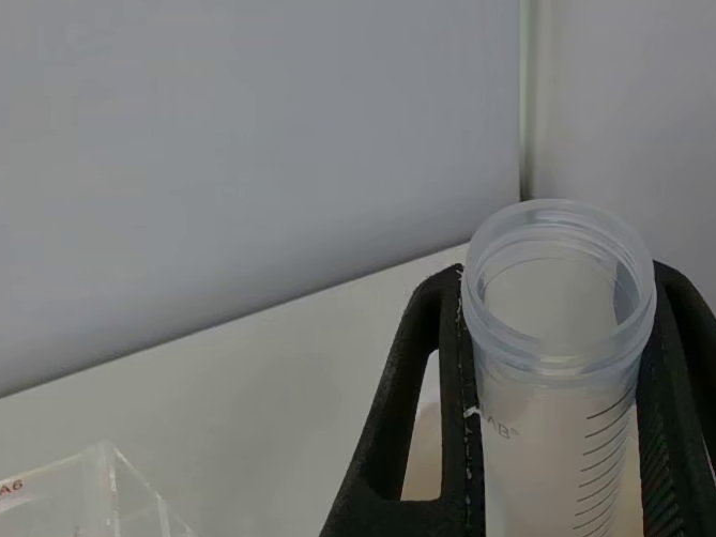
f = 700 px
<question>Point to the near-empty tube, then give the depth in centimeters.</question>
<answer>(552, 394), 10.2 cm</answer>
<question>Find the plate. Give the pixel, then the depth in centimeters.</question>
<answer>This photo doesn't show any plate.</answer>
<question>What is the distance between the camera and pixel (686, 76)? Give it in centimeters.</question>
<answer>20.4 cm.</answer>
